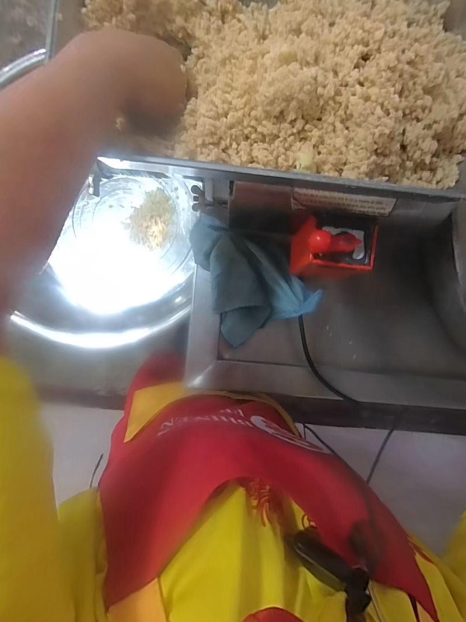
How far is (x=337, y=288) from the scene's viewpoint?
0.72 meters

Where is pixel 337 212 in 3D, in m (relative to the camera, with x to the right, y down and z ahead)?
(0.123, -0.115, 0.352)

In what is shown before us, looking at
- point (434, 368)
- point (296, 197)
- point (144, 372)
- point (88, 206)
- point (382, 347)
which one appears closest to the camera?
point (296, 197)

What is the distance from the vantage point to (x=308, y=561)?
7.64 inches

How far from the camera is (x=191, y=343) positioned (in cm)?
50.8

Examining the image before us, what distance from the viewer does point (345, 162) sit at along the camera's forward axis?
0.834ft

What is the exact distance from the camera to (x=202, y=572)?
6.24 inches

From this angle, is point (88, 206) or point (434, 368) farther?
point (88, 206)

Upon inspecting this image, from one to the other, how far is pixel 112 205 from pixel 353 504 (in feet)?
2.86

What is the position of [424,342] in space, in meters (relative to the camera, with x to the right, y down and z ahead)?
(0.366, 0.060, 0.575)

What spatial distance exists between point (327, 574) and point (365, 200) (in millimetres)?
333

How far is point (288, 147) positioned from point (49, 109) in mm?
177

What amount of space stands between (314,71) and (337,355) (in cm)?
63.0

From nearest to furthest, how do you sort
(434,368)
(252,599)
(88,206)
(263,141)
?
1. (252,599)
2. (263,141)
3. (434,368)
4. (88,206)

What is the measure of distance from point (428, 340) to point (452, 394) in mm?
101

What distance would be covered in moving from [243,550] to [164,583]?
0.143 feet

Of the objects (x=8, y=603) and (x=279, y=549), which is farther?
(x=279, y=549)

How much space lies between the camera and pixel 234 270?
47.1 cm

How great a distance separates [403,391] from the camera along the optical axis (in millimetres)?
625

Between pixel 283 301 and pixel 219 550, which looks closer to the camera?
pixel 219 550

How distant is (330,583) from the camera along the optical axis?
187 mm

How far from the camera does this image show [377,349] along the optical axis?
0.67 metres

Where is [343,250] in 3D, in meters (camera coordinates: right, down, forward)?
(0.126, -0.069, 0.341)
